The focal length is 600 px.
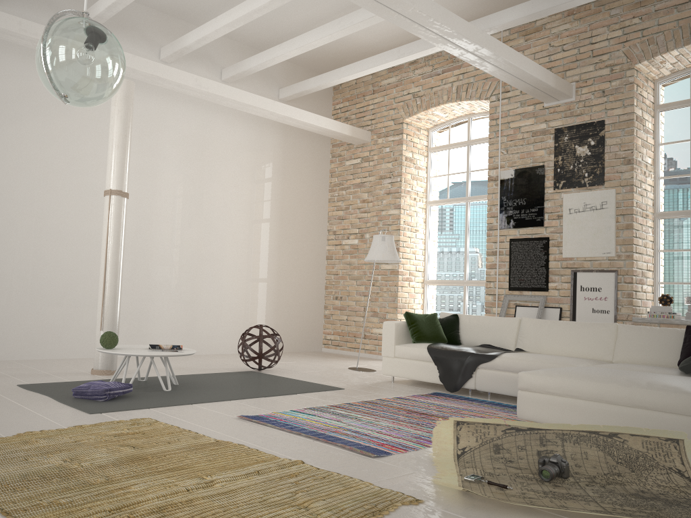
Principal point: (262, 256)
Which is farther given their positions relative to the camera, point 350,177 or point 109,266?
point 350,177

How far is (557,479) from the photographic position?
3.11 m

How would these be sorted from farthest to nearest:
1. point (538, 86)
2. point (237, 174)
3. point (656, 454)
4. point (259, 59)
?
point (237, 174) → point (259, 59) → point (538, 86) → point (656, 454)

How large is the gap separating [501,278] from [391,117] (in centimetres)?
319

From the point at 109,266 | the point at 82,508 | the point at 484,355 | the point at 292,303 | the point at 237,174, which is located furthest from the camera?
the point at 292,303

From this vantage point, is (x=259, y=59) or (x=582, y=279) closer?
(x=582, y=279)

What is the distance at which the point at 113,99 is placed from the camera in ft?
20.9

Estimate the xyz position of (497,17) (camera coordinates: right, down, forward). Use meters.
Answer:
(2.69, -2.74, 6.89)

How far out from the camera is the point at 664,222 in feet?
23.5

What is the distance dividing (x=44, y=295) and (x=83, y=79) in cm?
454

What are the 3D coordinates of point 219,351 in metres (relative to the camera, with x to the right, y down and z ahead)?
(-0.64, 1.42, 8.92)

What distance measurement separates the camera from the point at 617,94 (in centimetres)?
702

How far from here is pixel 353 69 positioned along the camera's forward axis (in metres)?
8.55

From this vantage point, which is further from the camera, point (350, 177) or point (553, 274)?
point (350, 177)

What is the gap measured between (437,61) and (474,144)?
4.48ft

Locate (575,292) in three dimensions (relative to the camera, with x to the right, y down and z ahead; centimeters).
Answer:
(374, 44, 719)

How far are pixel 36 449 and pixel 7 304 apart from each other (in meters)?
4.22

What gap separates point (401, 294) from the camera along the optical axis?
30.3 ft

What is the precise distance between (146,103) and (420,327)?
184 inches

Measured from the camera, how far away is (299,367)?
7.73 meters

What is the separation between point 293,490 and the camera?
107 inches

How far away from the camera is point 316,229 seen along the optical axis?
10.3 metres

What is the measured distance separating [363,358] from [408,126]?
3697 mm
